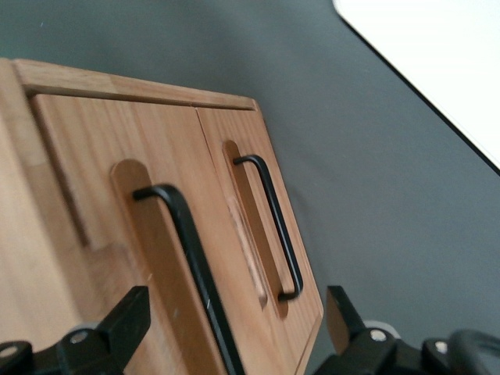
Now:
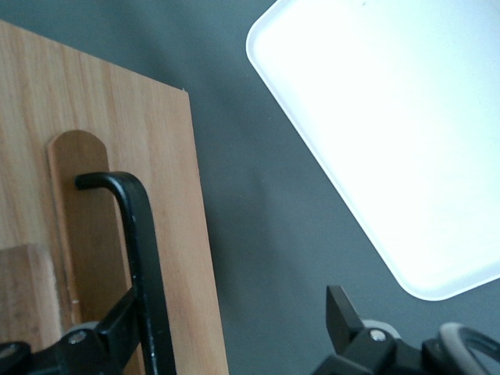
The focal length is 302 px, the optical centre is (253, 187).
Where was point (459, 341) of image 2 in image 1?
on the gripper
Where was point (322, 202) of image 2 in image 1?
[432, 140]
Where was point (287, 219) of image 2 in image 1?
[395, 165]
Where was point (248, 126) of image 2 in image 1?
[340, 79]
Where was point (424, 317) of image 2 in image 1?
out of view
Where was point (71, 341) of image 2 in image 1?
on the gripper
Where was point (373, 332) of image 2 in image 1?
on the gripper
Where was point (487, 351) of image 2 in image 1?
on the gripper
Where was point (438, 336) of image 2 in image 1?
on the gripper
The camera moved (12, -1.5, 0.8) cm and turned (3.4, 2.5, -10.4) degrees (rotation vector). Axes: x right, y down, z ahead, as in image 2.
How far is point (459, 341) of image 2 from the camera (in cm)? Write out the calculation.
Same point in image 1: it moves with the camera, so can't triangulate
Estimated depth ~ 9.0 cm
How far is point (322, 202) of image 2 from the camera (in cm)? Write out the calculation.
Same point in image 1: (432, 140)
Lens distortion: small
Corrected for the turn = (432, 140) rotated by (-3.4, -2.5, 10.4) degrees = (418, 190)
Disparity in x = 418 - 322 = 96 px
Pixels from centre = 418 - 253 = 165 px
Depth = (focal length * move right - pixels from centre * move ahead) / disparity = (302 * 12 - 165 * 0.8) / 96 = (3624 - 132) / 96 = 3492 / 96 = 36.4 cm
